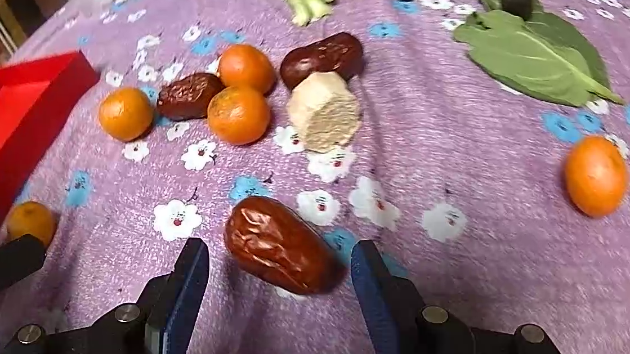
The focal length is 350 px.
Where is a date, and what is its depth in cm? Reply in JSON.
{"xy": [278, 251], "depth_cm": 11.9}
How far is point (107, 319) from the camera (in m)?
0.072
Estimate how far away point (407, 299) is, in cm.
8.3
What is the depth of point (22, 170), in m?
0.211
